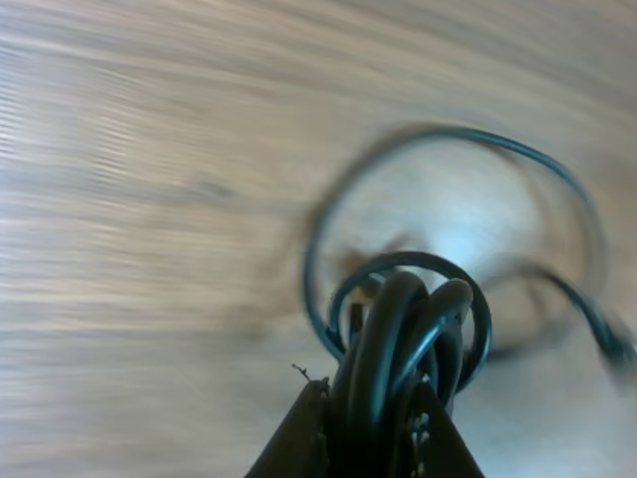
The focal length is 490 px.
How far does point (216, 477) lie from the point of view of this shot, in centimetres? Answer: 23.1 centimetres
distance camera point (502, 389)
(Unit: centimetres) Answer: 29.6 centimetres
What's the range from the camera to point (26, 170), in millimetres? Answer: 191 millimetres
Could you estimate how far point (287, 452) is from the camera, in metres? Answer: 0.067 metres
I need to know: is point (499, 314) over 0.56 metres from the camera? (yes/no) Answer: no
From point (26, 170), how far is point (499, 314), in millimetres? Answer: 248 millimetres
